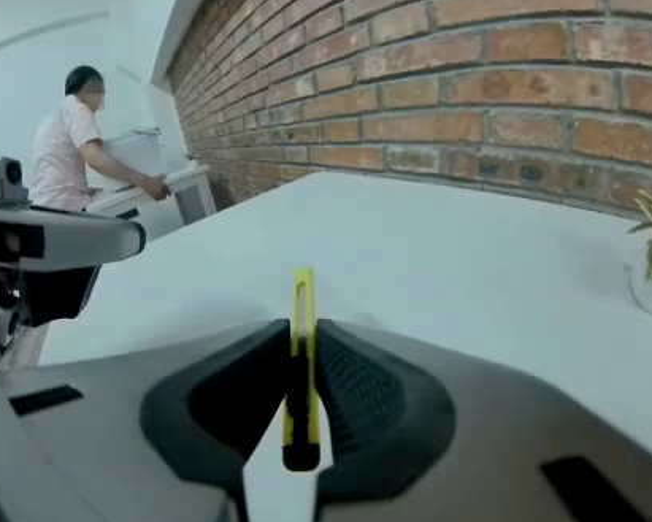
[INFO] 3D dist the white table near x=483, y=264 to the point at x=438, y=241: 57 mm
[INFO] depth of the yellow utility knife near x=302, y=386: 113 mm
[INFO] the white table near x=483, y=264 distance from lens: 216 mm
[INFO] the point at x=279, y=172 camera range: 733 mm
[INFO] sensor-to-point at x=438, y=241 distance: 259 mm
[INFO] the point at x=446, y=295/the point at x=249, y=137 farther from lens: the point at x=249, y=137
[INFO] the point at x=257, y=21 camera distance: 434 mm
